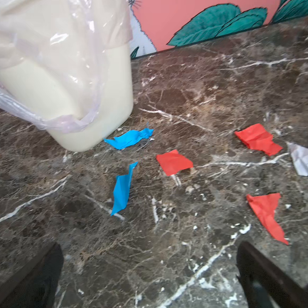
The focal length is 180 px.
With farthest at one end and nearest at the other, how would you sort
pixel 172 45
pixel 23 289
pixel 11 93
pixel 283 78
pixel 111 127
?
pixel 172 45 → pixel 283 78 → pixel 111 127 → pixel 11 93 → pixel 23 289

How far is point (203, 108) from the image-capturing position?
0.410 metres

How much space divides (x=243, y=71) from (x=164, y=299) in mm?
493

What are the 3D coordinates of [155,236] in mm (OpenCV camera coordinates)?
(2, 124, 289)

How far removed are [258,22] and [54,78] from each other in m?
0.676

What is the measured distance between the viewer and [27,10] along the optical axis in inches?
5.86

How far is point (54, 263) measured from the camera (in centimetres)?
8.8

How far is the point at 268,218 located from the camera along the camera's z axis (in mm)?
294

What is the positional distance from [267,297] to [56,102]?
26.0 centimetres

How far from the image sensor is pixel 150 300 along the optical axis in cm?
25.2

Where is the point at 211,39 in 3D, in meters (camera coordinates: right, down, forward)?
(0.173, -0.328, 0.543)

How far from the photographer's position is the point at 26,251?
0.281m

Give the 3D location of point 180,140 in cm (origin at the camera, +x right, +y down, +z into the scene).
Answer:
(5.4, -2.7, 37.1)

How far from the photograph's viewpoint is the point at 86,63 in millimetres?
209

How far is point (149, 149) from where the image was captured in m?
0.363

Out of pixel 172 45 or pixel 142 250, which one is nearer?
pixel 142 250

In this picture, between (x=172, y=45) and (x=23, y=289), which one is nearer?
(x=23, y=289)

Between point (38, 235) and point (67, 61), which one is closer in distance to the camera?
point (67, 61)

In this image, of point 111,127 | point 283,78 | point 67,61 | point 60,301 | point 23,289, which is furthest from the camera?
point 283,78

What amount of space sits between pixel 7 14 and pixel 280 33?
0.674 m

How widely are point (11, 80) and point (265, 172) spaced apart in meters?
0.407

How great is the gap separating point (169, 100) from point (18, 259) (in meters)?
0.400

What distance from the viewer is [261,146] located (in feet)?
1.149
